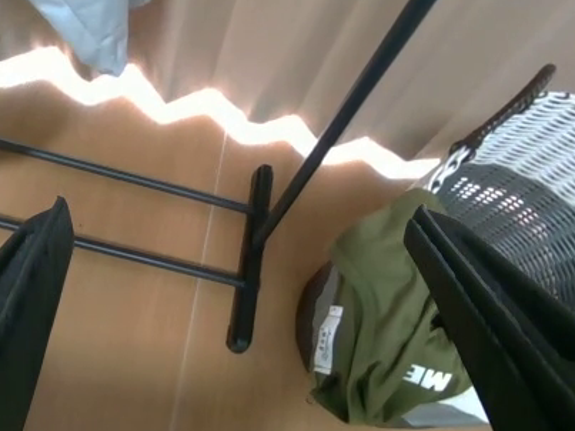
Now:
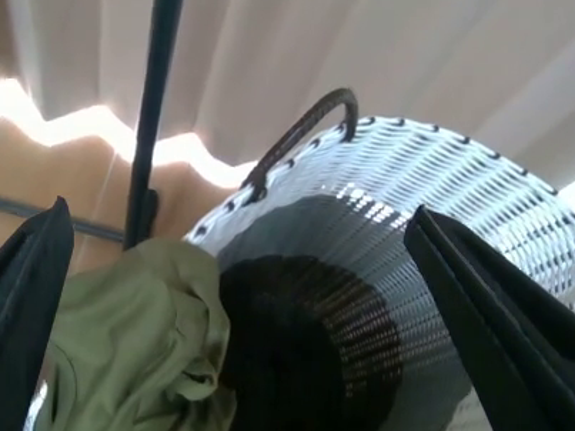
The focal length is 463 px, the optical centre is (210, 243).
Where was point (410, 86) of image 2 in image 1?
[515, 68]
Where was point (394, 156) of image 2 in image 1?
[543, 127]
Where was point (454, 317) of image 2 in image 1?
on the gripper
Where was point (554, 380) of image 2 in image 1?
on the gripper
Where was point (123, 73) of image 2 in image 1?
[243, 57]
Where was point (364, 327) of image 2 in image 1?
hidden
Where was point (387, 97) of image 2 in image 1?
[491, 79]
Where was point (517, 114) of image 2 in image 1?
out of view
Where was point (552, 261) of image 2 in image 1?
out of view
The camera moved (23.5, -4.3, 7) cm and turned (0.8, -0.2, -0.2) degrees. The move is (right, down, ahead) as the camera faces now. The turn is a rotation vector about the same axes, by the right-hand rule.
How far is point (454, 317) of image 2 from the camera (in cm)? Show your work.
In image 1: it moves with the camera, so can't triangulate
Depth: about 12.5 cm
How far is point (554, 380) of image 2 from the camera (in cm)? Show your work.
In image 1: it moves with the camera, so can't triangulate
Depth: about 8.8 cm
